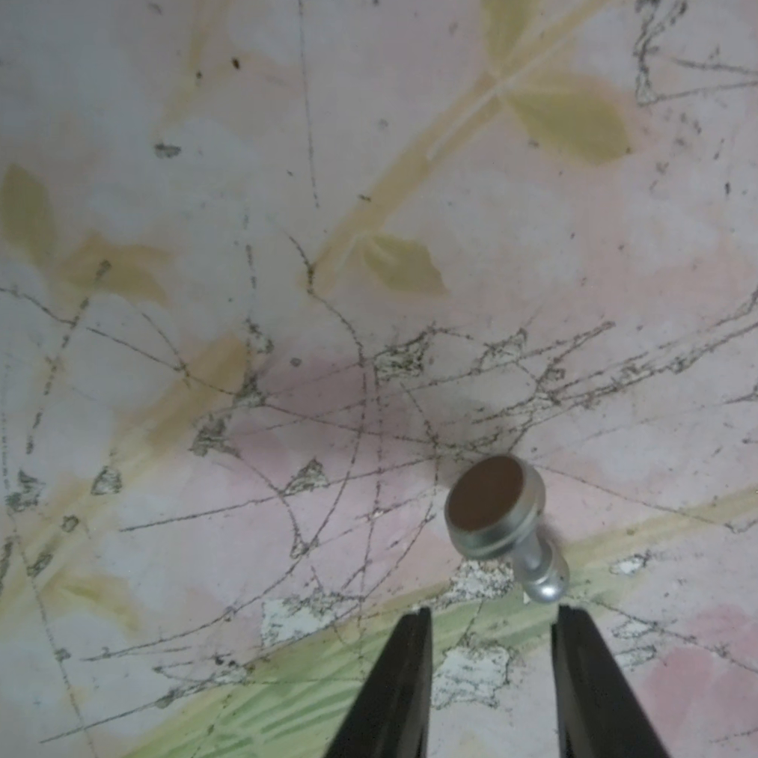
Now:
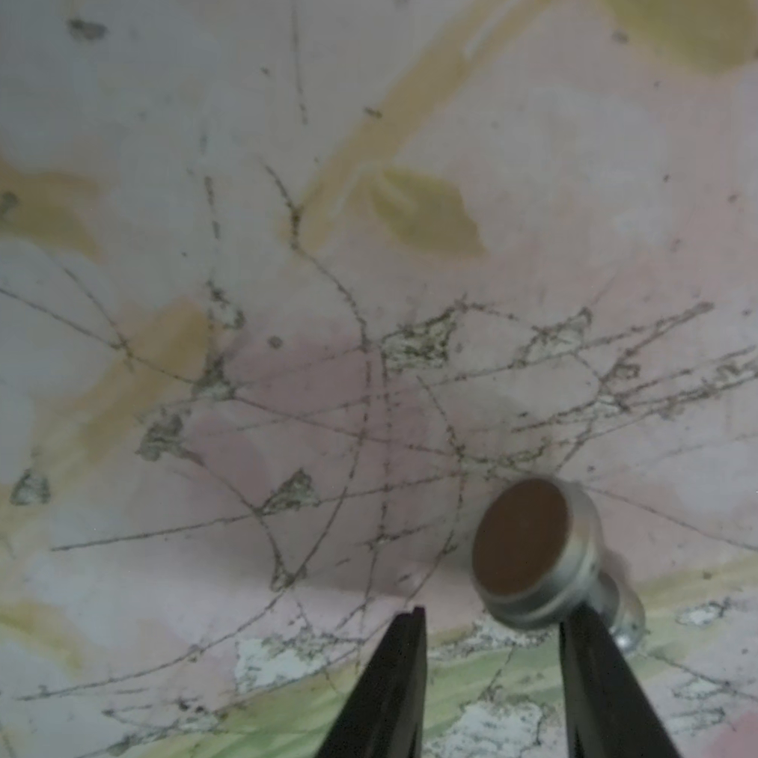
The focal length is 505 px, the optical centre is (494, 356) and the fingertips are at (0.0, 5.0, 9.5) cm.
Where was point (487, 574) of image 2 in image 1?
[456, 526]
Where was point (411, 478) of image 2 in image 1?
[398, 462]
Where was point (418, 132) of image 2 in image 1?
[397, 210]
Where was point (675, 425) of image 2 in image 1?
[594, 413]
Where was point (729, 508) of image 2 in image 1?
[642, 477]
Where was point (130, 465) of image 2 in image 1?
[184, 459]
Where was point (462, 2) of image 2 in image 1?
[424, 124]
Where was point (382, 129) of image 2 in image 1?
[372, 209]
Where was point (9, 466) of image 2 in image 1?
[91, 464]
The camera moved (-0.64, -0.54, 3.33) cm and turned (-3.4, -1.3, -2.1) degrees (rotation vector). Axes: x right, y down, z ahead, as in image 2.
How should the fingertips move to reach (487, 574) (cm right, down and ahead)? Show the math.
Match in image 1: (456, 526)
Lens distortion: small
Without the rotation = (456, 526) rotated by (3.4, 1.3, 2.1) degrees = (463, 492)
Disparity in y = 492 - 574 = -82 px
Pixels from centre = 492 - 356 = 136 px
Depth = (focal length * move down - pixels from centre * move ahead) / disparity = (505 * (-0.54) - 136 * 3.33) / (-82) = (-272.7 - 452.88) / (-82) = -725.58 / (-82) = 8.8 cm
Right of the camera: about -0.1 cm
Down from the camera: about 3.6 cm
Offset = (right, down, depth) - fingertips = (-0.1, 3.6, 8.8) - (0.0, 5.0, 9.5) = (-0.1, -1.4, -0.7) cm
Between the fingers? maybe
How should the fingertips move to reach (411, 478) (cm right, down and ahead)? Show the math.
Match in image 1: (398, 462)
Lens distortion: small
Without the rotation = (398, 462) rotated by (3.4, 1.3, 2.1) degrees = (408, 427)
Disparity in y = 427 - 478 = -51 px
Pixels from centre = 427 - 356 = 71 px
Depth = (focal length * move down - pixels from centre * move ahead) / disparity = (505 * (-0.54) - 71 * 3.33) / (-51) = (-272.7 - 236.43) / (-51) = -509.13 / (-51) = 10.0 cm
Right of the camera = (x - centre x) * depth / focal length = (411 - 494) * 10.0 / 505 = -1.6 cm
Down from the camera = (y - centre y) * depth / focal length = (478 - 356) * 10.0 / 505 = 2.4 cm
Offset = (right, down, depth) - fingertips = (-1.6, 2.4, 10.0) - (0.0, 5.0, 9.5) = (-1.6, -2.6, 0.5) cm
Between the fingers? no
